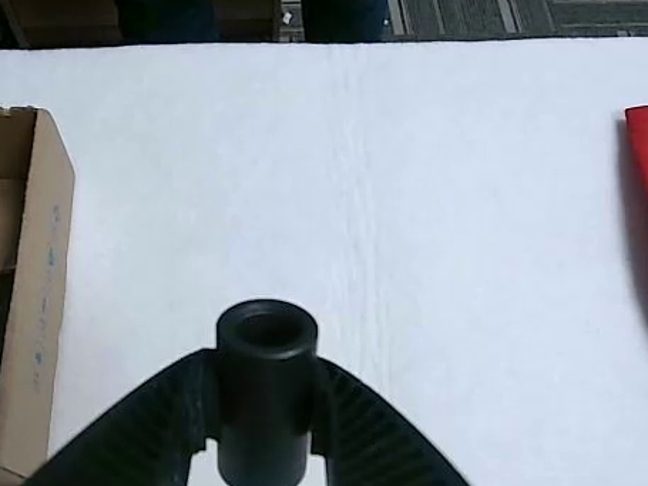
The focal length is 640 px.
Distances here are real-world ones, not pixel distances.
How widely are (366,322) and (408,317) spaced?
0.020m

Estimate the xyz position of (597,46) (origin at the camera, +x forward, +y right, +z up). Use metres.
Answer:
(0.397, 0.160, 0.115)

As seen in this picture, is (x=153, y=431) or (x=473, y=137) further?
(x=473, y=137)

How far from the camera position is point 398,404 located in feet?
0.937

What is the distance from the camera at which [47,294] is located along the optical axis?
270mm

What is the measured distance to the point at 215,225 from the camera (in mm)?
322

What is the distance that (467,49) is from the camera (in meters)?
0.388

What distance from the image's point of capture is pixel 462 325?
12.08 inches

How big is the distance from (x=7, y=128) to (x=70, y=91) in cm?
6.7

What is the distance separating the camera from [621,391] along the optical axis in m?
0.298

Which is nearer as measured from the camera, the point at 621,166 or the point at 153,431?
the point at 153,431

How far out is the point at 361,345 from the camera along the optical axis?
0.976 feet

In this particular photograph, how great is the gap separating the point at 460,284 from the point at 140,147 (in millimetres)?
181

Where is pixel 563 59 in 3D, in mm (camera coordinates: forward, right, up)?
(390, 138, 106)

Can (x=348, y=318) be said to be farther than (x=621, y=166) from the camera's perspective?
No

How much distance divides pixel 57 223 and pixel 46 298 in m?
0.039

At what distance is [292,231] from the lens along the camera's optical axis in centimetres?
32.4

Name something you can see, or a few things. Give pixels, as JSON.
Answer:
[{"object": "upright sleeve", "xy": [268, 351]}]
